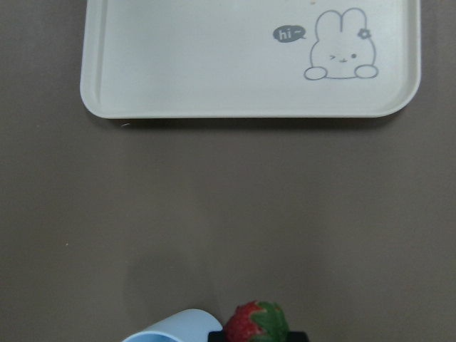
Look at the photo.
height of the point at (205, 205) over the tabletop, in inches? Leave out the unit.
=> 0.0
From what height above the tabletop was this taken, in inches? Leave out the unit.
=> 11.5
